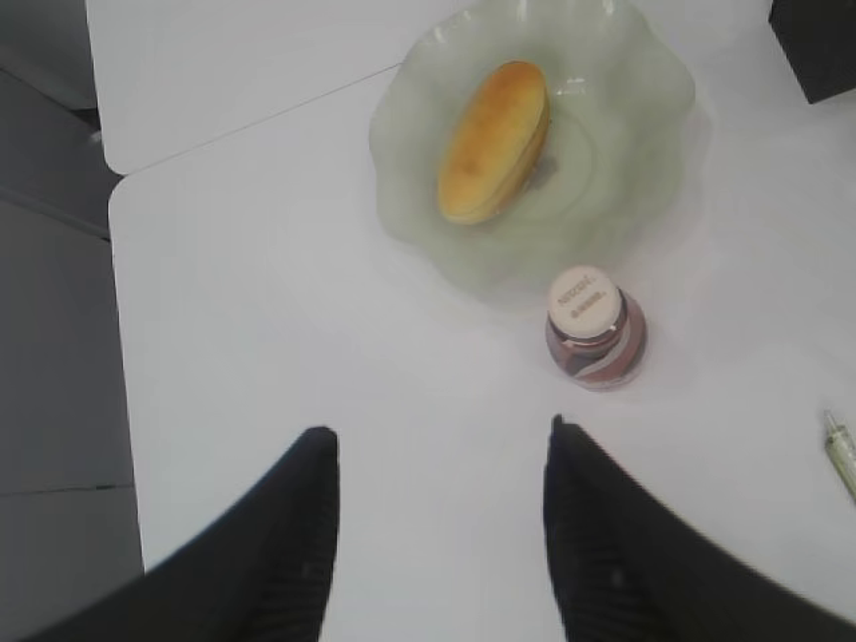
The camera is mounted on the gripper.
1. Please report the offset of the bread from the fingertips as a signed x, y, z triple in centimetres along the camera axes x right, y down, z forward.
(4.5, -14.1, 31.5)
